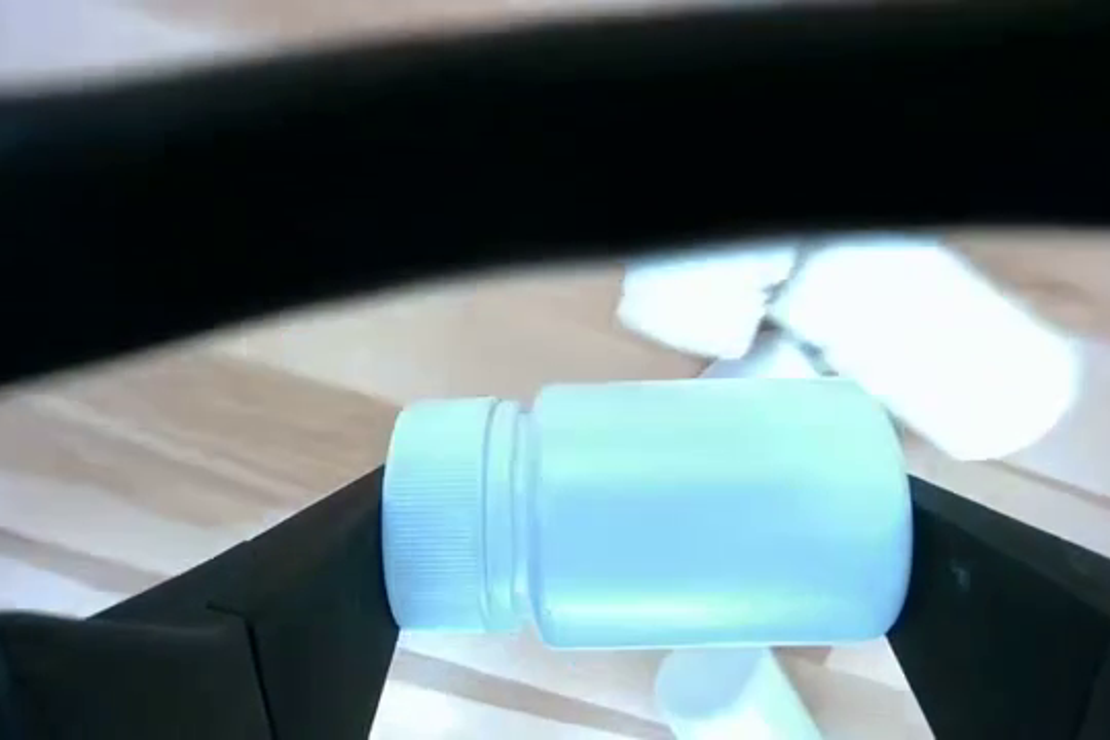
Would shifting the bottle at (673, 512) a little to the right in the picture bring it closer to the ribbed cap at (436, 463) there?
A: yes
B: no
B
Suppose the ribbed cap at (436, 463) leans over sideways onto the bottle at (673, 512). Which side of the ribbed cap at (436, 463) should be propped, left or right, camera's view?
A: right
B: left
A
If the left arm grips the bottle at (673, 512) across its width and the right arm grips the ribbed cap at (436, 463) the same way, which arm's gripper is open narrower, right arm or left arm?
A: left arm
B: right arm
B
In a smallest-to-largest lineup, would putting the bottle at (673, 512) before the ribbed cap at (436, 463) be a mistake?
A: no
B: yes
B
